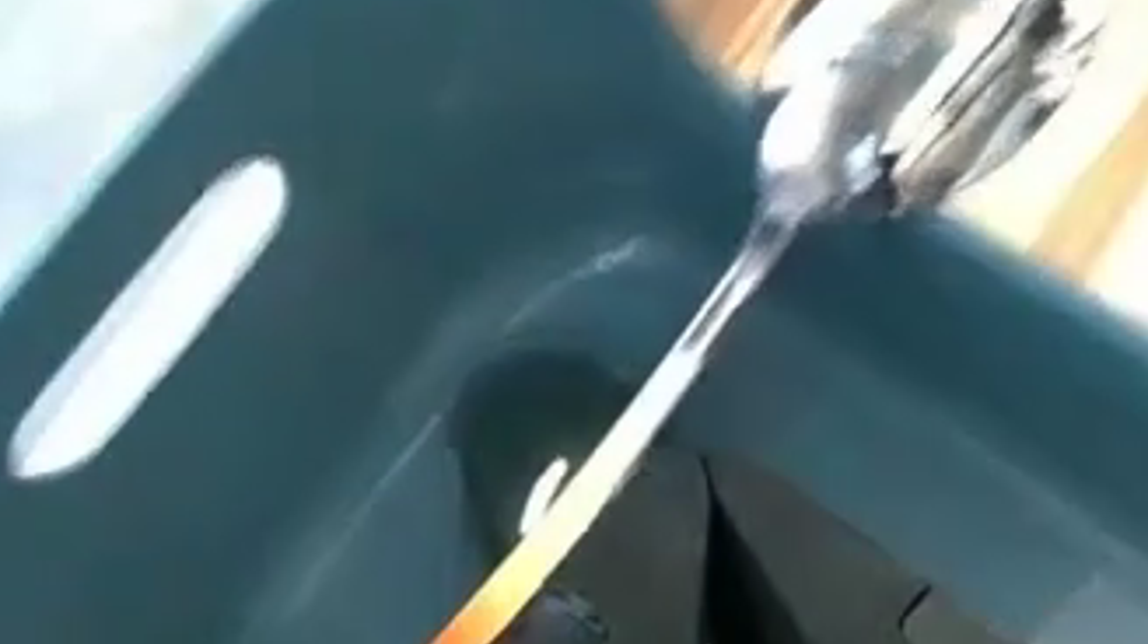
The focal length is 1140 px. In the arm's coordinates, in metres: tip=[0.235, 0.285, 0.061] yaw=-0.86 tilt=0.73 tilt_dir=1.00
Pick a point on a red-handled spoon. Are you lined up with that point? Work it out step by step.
Red-handled spoon: at (698, 330)
Where the gripper would land if lowered straight down: (785, 578)
Error right in the image ≈ -0.006 m
Error up in the image ≈ 0.029 m
Image right, in the arm's axes = (cos(yaw), sin(yaw)) = (cos(-0.86), sin(-0.86)) = (0.652, -0.758)
Image up, in the arm's axes = (-sin(yaw), cos(yaw)) = (0.758, 0.652)
Move = error right × image right + error up × image up = -0.006 × (0.652, -0.758) + 0.029 × (0.758, 0.652) = (0.018, 0.023) m
New position = tip + move = (0.235, 0.285) + (0.018, 0.023) = (0.253, 0.308) m
Length of the move = √(0.018² + 0.023²) = 0.029 m
Lined up (within 0.02 m)? 0.029 ≥ 0.02, so no
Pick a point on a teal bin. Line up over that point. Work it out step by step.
Teal bin: at (281, 470)
Where the gripper would land if lowered straight down: (785, 578)
Error right in the image ≈ -0.075 m
Error up in the image ≈ 0.017 m
Image right, in the arm's axes = (cos(yaw), sin(yaw)) = (cos(-0.86), sin(-0.86)) = (0.652, -0.758)
Image up, in the arm's axes = (-sin(yaw), cos(yaw)) = (0.758, 0.652)
Move = error right × image right + error up × image up = -0.075 × (0.652, -0.758) + 0.017 × (0.758, 0.652) = (-0.036, 0.068) m
New position = tip + move = (0.235, 0.285) + (-0.036, 0.068) = (0.199, 0.353) m
Length of the move = √((-0.036)² + 0.068²) = 0.077 m
Lined up already (within 0.02 m)? 0.077 ≥ 0.02, so no
